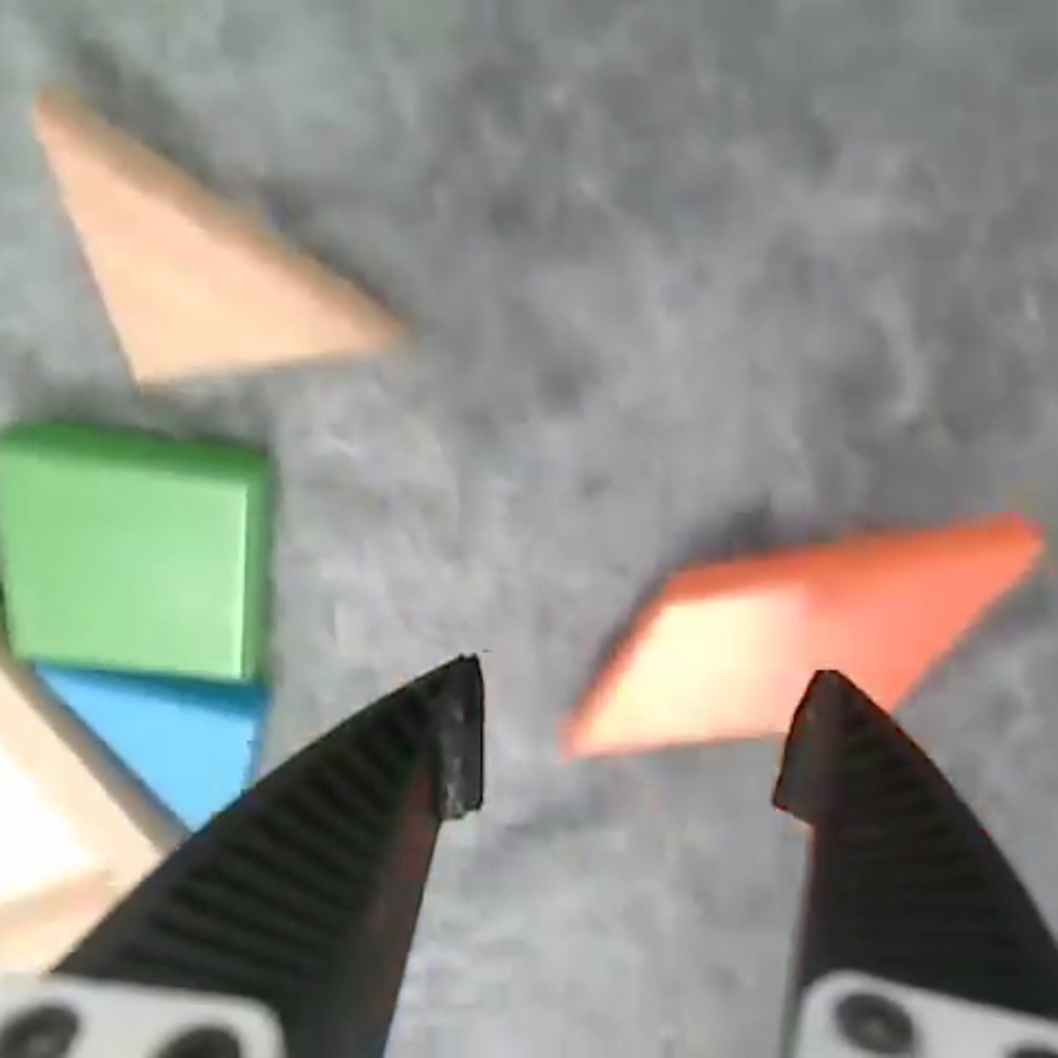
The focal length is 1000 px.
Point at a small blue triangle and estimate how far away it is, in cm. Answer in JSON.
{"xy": [184, 737], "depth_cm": 15.7}
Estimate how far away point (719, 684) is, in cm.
15.2
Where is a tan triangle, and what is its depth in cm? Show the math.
Pixel: (208, 296)
Endpoints: (128, 353), (227, 205)
Size in the image = √((227 - 128)² + (353 - 205)²) = 178 px
Real size ≈ 2.3 cm
Depth = focal length · real size / size in the image = 1000 · 2.3 / 178 = 12.9 cm
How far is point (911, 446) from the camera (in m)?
0.138
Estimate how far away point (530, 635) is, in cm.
15.7
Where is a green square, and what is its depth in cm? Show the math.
Pixel: (135, 534)
Endpoints: (0, 539), (268, 560)
Size in the image = √((268 - 0)² + (560 - 539)²) = 269 px
Real size ≈ 3.7 cm
Depth = focal length · real size / size in the image = 1000 · 3.7 / 269 = 13.8 cm
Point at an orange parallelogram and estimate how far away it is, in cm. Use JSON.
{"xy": [717, 660], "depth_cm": 14.9}
